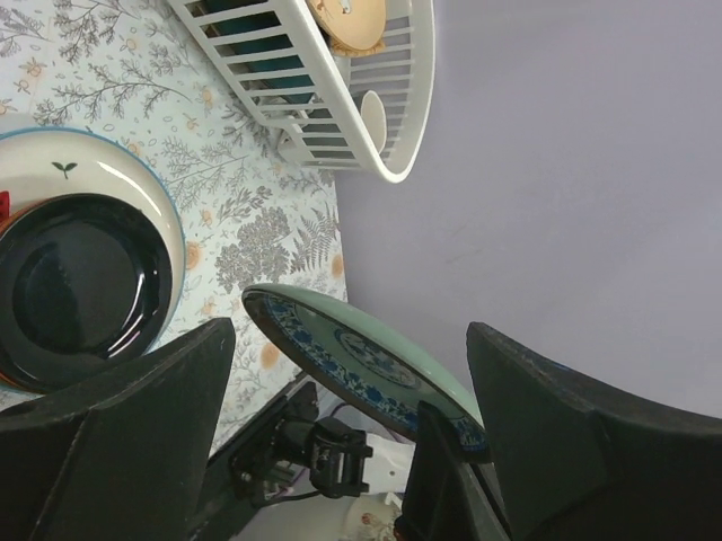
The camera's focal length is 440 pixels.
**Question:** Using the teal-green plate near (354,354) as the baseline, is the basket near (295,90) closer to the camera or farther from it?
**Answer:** farther

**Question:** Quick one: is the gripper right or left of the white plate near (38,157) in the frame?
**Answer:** right

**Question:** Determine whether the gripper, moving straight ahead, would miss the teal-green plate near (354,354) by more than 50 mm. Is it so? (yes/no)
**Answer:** yes

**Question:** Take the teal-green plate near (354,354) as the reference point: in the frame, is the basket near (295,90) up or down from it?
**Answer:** up

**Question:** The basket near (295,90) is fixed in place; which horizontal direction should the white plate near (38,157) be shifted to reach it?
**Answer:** right

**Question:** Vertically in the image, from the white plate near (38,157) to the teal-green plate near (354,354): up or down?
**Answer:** down

